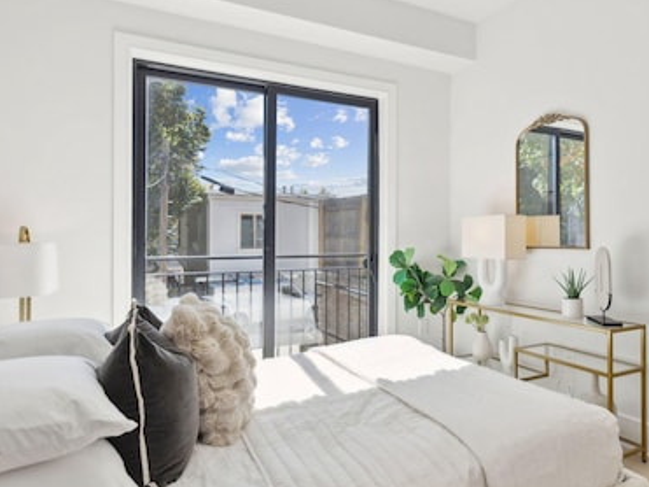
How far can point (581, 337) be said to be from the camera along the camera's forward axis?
3.03 meters

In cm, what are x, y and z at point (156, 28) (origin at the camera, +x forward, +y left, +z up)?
(324, 98, 129)

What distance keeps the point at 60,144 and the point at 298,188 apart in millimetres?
1487

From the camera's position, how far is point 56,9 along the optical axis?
119 inches

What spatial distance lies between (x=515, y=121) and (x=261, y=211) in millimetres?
1903

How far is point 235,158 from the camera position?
3661mm

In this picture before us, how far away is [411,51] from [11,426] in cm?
335

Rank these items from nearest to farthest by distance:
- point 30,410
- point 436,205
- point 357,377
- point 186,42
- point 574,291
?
point 30,410 → point 357,377 → point 574,291 → point 186,42 → point 436,205

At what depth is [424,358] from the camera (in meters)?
2.49

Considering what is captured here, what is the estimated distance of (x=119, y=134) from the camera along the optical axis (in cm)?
319

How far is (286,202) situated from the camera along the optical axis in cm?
384

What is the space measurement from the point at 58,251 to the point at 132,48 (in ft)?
4.02

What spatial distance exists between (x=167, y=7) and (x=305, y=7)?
82cm

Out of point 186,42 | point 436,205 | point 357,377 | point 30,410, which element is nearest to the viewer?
point 30,410

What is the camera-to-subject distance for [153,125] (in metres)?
3.44

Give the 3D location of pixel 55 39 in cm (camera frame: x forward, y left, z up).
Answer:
(304, 144, 112)

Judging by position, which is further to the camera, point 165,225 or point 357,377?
point 165,225

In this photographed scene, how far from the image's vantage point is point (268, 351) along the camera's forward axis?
12.4 feet

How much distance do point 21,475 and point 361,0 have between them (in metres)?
3.23

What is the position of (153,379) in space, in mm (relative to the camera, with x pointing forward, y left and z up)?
(1428, 425, -344)

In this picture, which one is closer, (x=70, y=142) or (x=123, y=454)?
(x=123, y=454)

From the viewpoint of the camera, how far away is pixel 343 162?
13.2 feet
